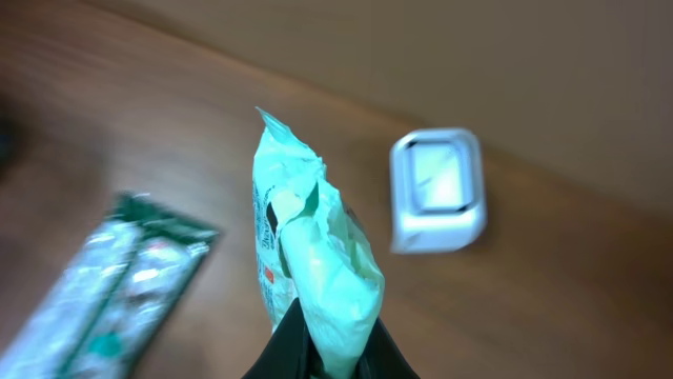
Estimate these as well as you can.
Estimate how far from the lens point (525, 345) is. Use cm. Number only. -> 37.0
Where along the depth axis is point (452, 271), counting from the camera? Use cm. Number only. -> 40.6
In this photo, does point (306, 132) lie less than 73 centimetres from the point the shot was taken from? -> yes
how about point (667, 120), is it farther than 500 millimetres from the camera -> no
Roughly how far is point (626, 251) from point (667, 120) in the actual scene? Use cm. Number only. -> 17.4
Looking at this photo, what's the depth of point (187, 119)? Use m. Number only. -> 0.503
